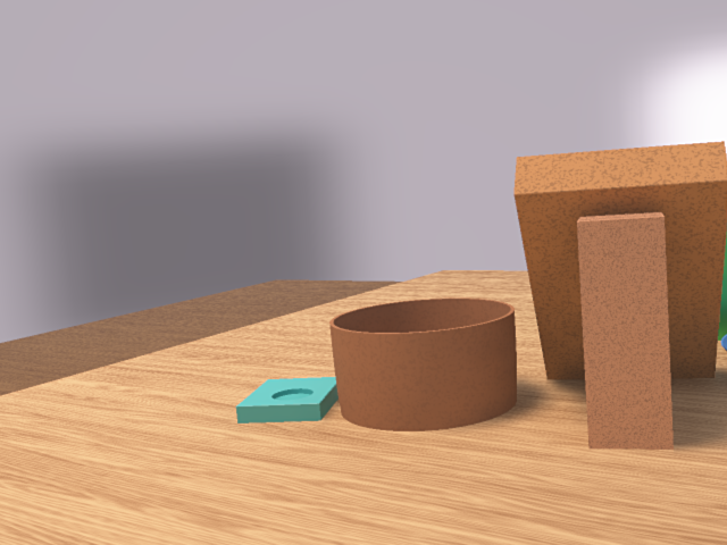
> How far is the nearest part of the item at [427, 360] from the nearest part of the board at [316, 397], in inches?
0.3 inches
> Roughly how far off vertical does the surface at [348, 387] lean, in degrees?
3°
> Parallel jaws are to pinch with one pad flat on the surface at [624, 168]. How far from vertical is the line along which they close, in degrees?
41°
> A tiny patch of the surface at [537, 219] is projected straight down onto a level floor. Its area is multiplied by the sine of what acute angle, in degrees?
41°
